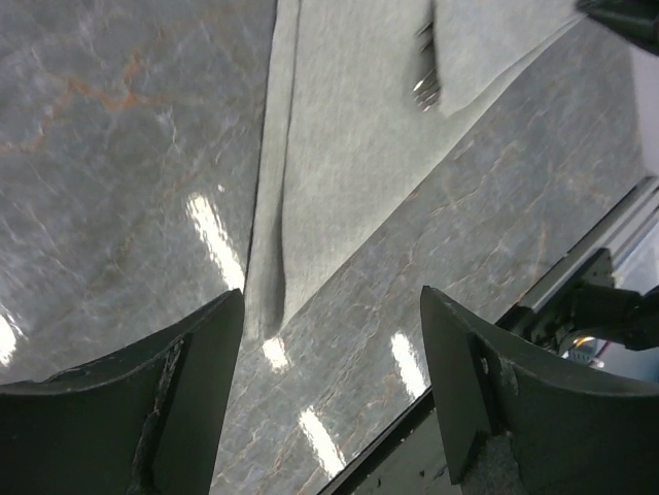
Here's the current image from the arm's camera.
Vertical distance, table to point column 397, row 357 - 0 inches
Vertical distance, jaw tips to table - 5 inches
